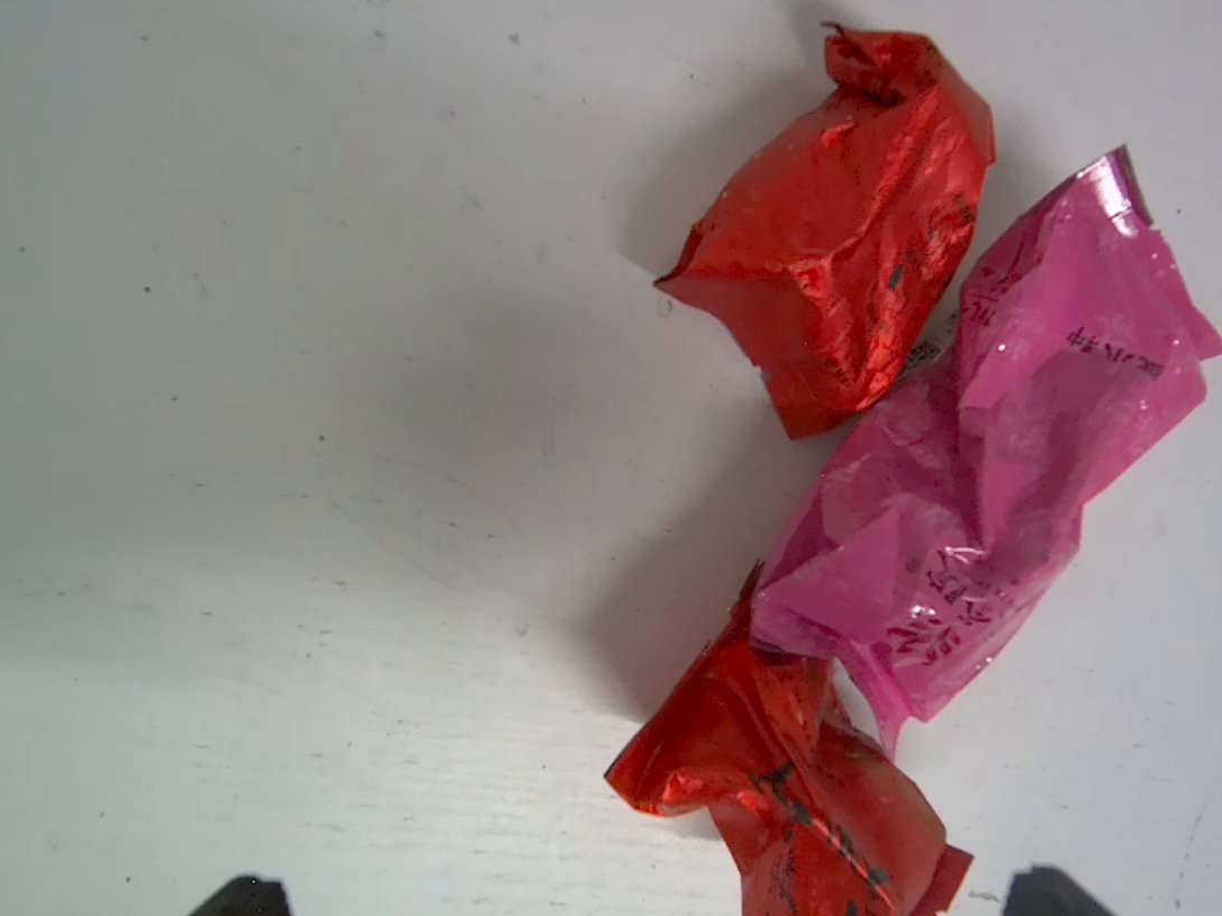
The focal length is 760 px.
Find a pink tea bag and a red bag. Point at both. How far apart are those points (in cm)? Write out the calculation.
Pink tea bag: pixel (923, 552), depth ≈ 14.9 cm
Red bag: pixel (833, 238), depth ≈ 15.0 cm
Difference across the image ≈ 6.1 cm
Depth difference = 15.0 − 14.9 = 0.1 cm
Straight-line distance = √(difference across the image² + depth difference²) = √(6.1² + 0.1²) = 6.1 cm
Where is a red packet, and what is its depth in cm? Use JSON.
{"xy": [750, 749], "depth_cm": 14.5}
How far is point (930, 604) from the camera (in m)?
0.147
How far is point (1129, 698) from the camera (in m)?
0.212
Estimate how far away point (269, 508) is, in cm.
15.9
